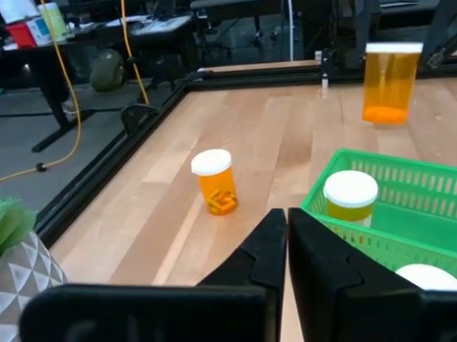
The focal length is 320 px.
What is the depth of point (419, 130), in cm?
46.9
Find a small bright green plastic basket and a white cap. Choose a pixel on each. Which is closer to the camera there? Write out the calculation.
Small bright green plastic basket: pixel (440, 222), depth: about 31.9 cm
White cap: pixel (351, 188), depth: about 27.9 cm
Compare the depths: 27.9 < 31.9
Closer: white cap
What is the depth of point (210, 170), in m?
0.339
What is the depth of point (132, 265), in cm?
32.5
